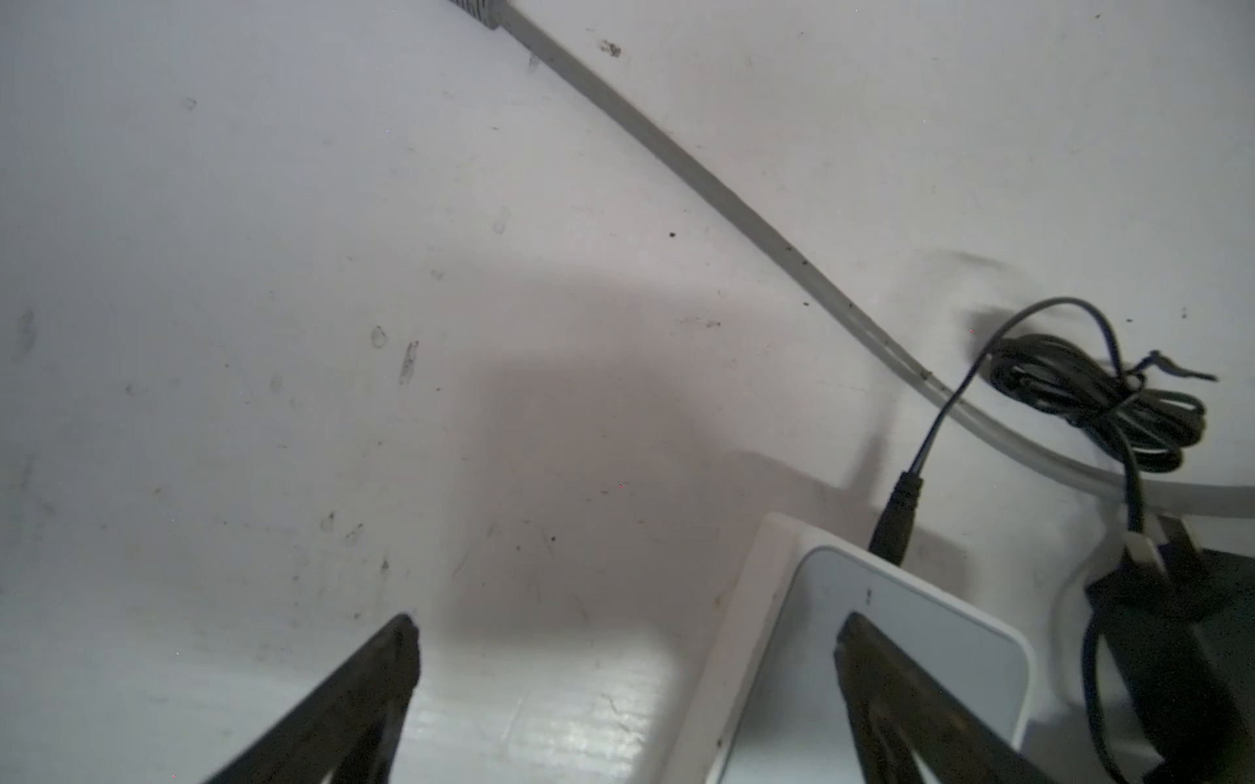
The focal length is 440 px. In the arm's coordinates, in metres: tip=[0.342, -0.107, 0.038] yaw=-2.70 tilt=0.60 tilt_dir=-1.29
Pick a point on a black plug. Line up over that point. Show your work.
Black plug: pixel (891, 537)
Spot straight below the gripper: (609, 590)
Gap right in the image ≈ 0.081 m
Gap up in the image ≈ 0.013 m
Image right, in the arm's axes = (cos(yaw), sin(yaw)) = (cos(-2.70), sin(-2.70)) = (-0.904, -0.427)
Image up, in the arm's axes = (-sin(yaw), cos(yaw)) = (0.427, -0.904)
Move = gap right × image right + gap up × image up = 0.081 × (-0.904, -0.427) + 0.013 × (0.427, -0.904) = (-0.068, -0.046) m
Target = tip + move = (0.342, -0.107) + (-0.068, -0.046) = (0.274, -0.153) m
Distance to move = √((-0.068)² + (-0.046)²) = 0.082 m
Already lined up (within 0.02 m)? 0.082 ≥ 0.02, so no
